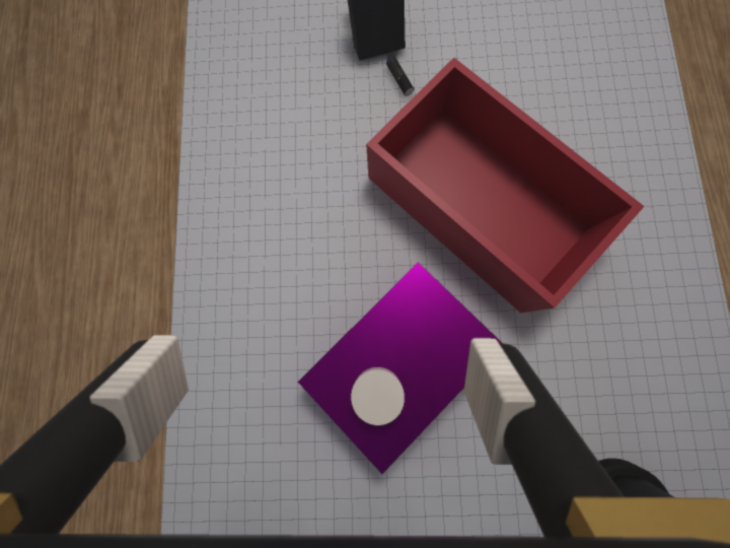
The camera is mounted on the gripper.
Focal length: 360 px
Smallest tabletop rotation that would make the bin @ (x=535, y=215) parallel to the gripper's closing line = 43 degrees
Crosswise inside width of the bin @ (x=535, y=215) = 117 millimetres
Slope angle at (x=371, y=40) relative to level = 71 degrees
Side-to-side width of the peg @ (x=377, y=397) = 48 millimetres
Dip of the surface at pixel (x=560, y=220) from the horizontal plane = 0 degrees
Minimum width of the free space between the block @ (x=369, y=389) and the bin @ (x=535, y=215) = 47 millimetres
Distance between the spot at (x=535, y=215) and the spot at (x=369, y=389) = 276 millimetres
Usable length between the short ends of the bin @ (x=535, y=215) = 223 millimetres
